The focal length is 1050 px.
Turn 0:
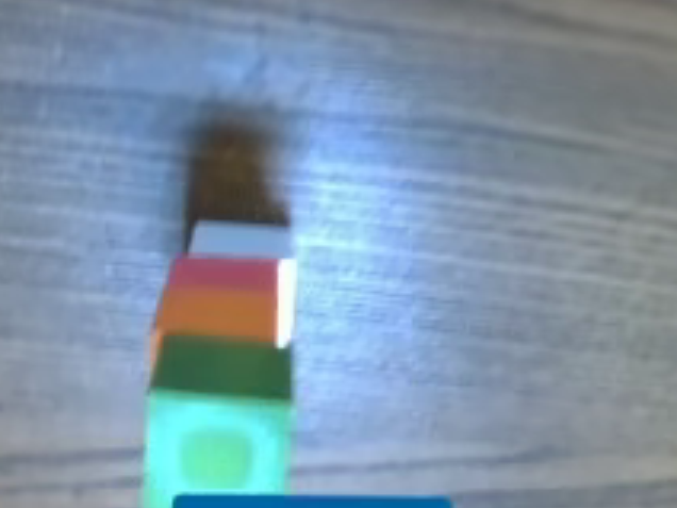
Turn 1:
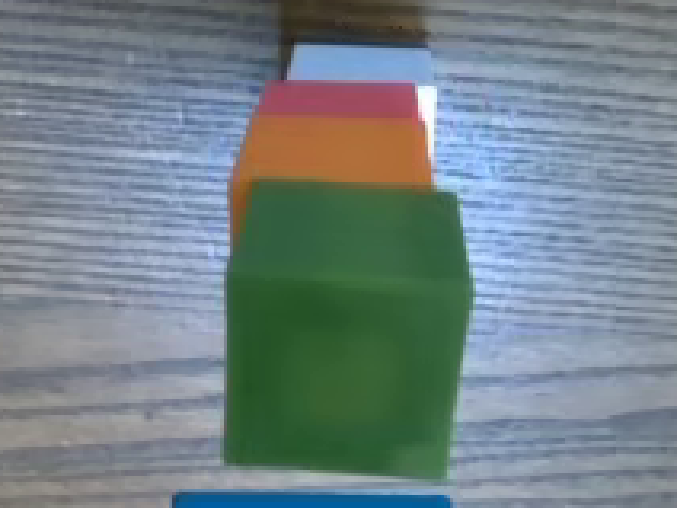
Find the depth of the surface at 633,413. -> about 23.5 centimetres
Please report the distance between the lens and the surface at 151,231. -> about 22.0 centimetres
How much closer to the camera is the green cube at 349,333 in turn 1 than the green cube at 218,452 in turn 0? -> 7.7 centimetres
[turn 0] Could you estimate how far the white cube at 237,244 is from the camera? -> about 26.8 centimetres
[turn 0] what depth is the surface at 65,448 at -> about 29.6 centimetres
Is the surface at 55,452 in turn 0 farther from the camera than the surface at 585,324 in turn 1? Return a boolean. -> true
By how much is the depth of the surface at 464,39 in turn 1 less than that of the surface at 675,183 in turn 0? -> 7.8 centimetres
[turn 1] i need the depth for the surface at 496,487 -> about 24.5 centimetres
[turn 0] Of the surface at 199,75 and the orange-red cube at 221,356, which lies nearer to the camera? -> the orange-red cube at 221,356
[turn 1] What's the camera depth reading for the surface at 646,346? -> about 22.8 centimetres
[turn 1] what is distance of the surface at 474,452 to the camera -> about 24.0 centimetres
